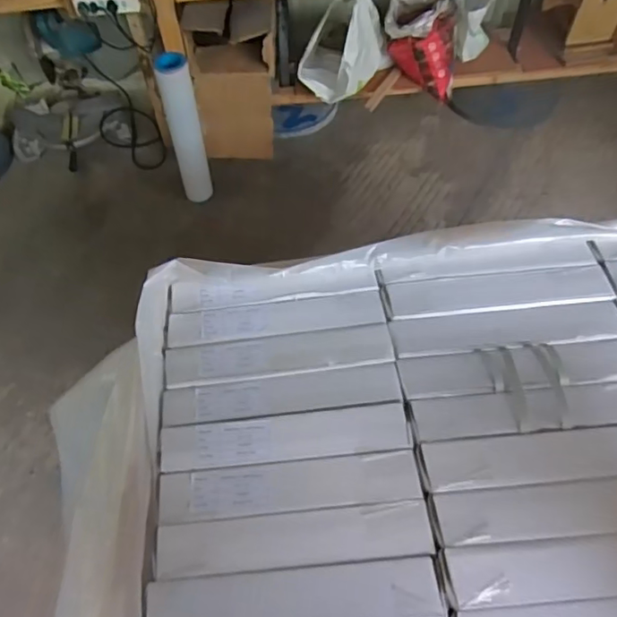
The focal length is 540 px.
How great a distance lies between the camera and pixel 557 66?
2185mm

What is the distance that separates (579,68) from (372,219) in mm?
1080

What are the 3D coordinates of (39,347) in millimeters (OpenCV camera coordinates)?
(-862, 126, 1666)

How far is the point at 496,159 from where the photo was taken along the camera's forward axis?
216.5 centimetres

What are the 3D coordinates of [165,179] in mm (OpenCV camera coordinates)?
(-549, -493, 2015)

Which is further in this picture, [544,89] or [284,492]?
[544,89]

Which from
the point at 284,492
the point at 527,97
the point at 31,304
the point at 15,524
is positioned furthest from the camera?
the point at 527,97

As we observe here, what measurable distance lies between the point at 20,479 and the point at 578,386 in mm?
1415

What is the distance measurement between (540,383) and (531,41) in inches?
75.97

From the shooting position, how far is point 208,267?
799mm

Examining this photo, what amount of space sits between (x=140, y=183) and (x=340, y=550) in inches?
66.66

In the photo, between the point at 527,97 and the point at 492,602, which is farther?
the point at 527,97

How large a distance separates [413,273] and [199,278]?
320 millimetres

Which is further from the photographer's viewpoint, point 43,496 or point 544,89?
point 544,89

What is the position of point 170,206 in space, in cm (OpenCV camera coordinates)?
(-52.2, -38.6, 199.3)

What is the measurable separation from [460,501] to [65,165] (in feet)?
6.638

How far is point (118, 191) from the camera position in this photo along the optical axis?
1.941 m

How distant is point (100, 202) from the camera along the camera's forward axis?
2192 mm

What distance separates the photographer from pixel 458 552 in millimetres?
604

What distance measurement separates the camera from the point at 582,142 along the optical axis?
2186 millimetres

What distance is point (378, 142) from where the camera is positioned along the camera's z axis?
7.086ft

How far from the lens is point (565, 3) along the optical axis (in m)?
2.279

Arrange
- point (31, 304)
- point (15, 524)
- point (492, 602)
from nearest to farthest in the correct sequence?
point (492, 602) → point (15, 524) → point (31, 304)
